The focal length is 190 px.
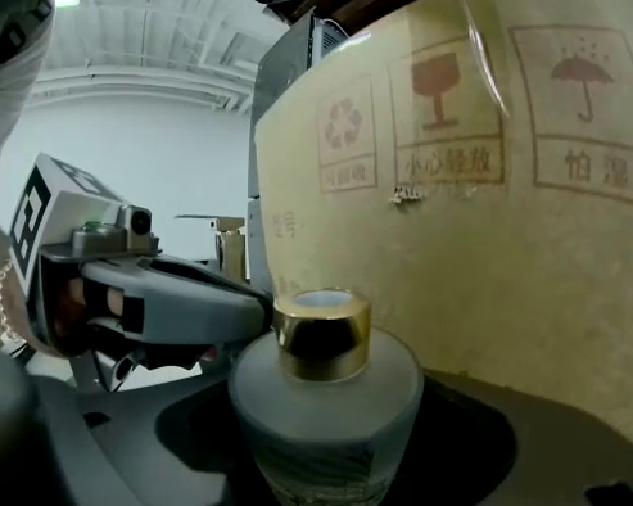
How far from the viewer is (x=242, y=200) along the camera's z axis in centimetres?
235.9

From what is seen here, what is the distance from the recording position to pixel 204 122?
195.8 centimetres

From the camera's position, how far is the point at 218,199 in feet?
7.170

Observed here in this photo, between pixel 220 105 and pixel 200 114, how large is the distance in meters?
0.247

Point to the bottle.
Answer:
(324, 412)

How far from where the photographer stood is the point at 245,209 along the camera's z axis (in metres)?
2.395

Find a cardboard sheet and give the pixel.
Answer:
[534, 207]

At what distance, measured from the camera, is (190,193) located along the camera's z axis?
78.14 inches

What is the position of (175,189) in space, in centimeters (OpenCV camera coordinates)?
(-154.6, -72.3, 188.1)

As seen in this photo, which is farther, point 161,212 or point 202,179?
point 202,179

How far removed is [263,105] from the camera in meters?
0.797

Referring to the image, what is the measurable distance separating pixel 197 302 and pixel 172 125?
2.717 meters

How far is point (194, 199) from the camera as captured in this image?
201.8 cm

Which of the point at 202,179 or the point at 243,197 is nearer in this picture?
the point at 202,179

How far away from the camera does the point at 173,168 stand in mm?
1845

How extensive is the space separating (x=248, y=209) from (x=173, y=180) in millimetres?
1639

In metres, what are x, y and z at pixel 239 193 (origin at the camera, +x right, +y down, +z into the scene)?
(-0.953, -0.748, 2.328)
